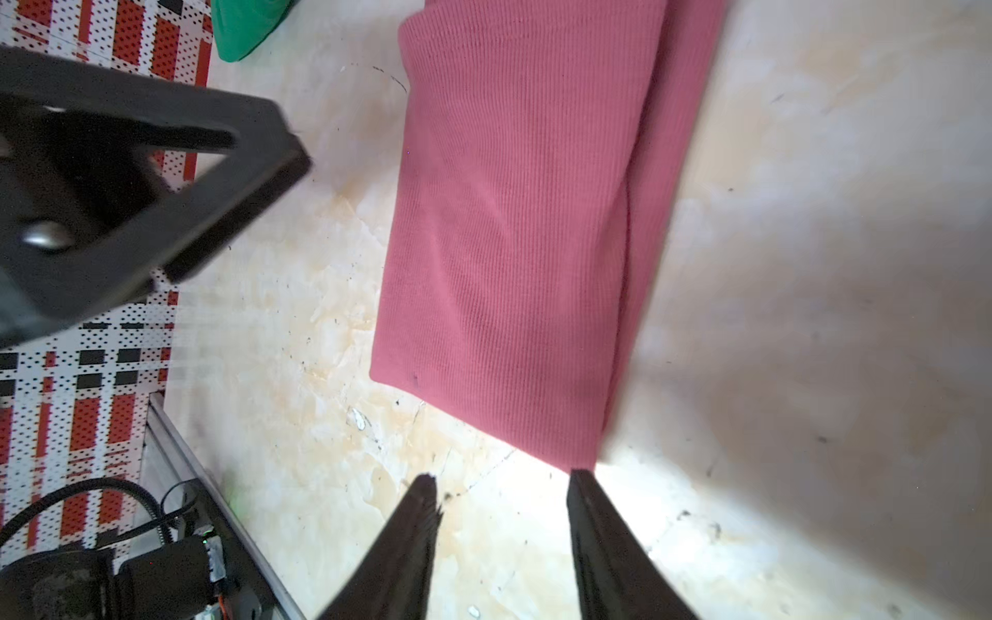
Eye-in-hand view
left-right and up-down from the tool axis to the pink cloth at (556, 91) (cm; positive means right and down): (2, -10)
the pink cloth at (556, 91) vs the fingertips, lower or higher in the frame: higher
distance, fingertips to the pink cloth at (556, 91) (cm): 13
